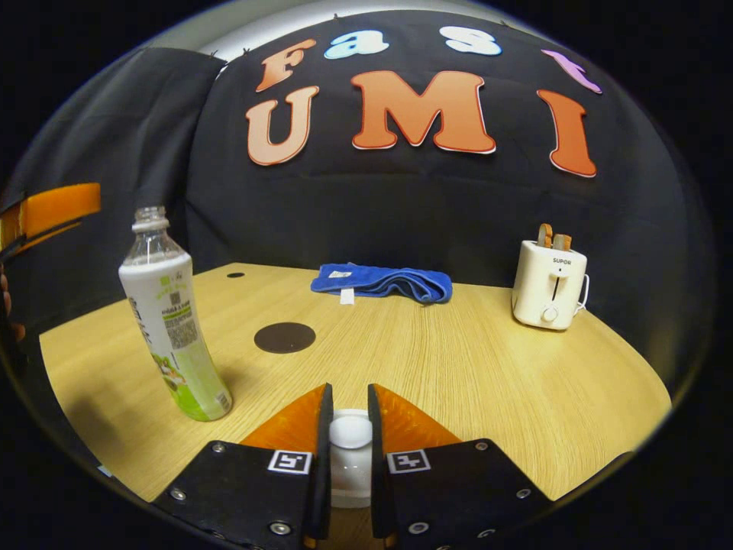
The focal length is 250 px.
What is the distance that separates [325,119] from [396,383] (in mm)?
761

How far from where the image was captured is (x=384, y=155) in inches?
22.96

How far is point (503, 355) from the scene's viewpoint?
309 mm

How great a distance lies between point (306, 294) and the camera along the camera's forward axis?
1.859 feet

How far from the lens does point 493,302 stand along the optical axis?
0.524 meters

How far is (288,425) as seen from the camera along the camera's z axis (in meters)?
0.093

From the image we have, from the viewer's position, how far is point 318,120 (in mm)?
592

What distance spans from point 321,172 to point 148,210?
0.606m

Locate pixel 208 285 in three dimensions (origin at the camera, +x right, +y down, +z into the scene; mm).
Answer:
(-461, 32, 606)

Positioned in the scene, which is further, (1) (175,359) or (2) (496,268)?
(2) (496,268)

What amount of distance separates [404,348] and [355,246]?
429 mm

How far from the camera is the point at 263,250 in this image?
2.648 feet

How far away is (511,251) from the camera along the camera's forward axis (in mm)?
564

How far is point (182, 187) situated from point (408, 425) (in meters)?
1.114

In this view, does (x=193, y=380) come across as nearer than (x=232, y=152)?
Yes

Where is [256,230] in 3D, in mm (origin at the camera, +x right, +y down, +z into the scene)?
(-387, -183, 790)
